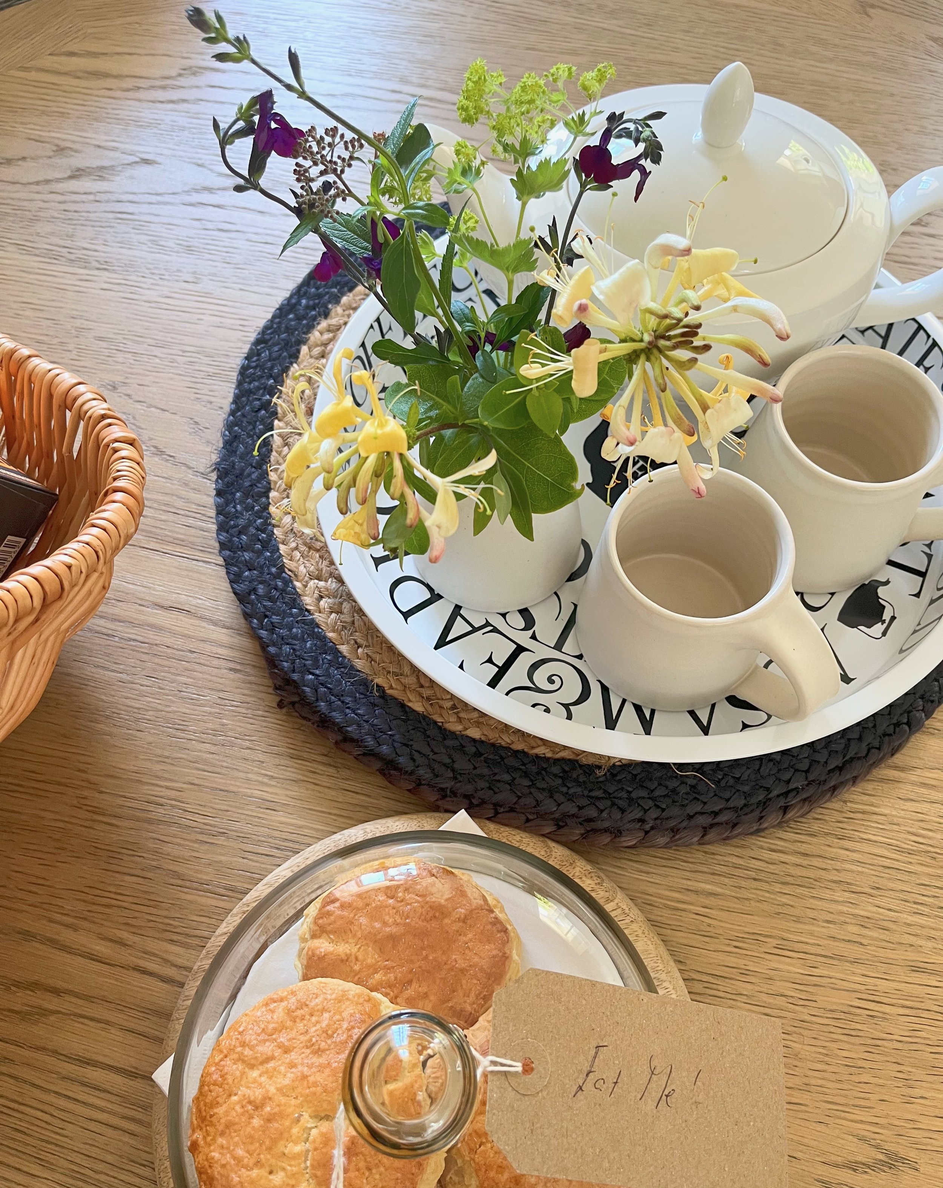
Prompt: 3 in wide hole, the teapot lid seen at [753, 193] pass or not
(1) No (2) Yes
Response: 1

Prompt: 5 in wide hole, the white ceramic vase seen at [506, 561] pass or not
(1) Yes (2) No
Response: 1

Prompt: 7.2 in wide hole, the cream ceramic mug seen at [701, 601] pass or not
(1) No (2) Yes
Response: 2

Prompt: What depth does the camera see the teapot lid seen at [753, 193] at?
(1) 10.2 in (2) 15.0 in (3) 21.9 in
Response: 3

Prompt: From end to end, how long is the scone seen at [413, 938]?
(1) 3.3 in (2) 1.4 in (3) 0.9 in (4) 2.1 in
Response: 1

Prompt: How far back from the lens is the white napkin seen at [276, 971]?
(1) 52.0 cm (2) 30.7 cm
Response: 1

